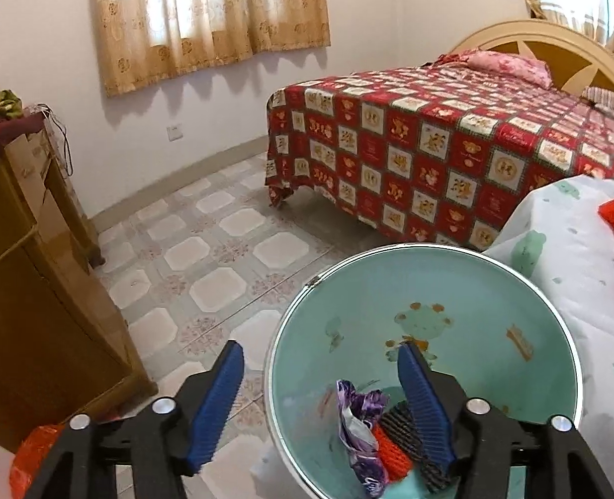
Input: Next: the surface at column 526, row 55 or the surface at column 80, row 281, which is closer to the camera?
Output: surface at column 80, row 281
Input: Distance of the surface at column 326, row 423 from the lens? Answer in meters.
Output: 0.276
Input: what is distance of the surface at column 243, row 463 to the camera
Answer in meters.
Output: 0.608
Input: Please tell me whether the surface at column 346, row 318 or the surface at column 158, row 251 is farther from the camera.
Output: surface at column 158, row 251
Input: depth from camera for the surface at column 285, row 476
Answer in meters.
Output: 0.281
